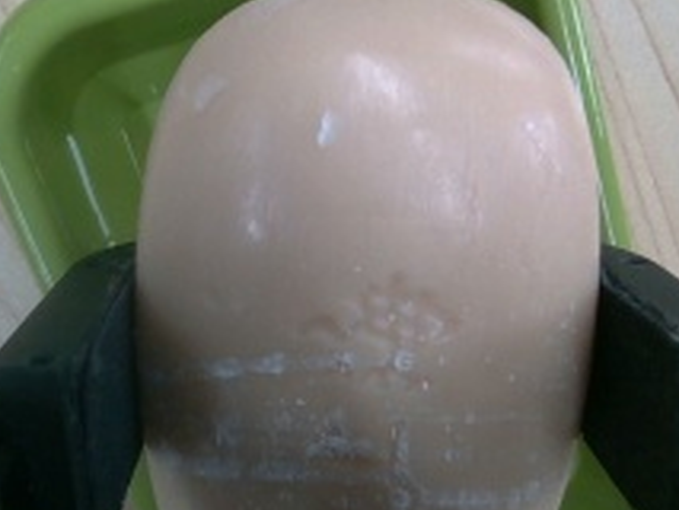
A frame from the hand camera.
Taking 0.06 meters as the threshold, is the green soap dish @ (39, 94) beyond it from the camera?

yes

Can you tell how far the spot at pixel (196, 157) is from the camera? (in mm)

It's 78 millimeters away.

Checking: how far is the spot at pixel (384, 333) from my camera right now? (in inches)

About 3.0 inches.

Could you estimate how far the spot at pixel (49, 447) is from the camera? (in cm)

6.7 centimeters, roughly.

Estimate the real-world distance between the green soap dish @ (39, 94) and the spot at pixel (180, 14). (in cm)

They're about 2.4 centimeters apart.

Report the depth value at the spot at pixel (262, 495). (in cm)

Depth: 8.2 centimeters.

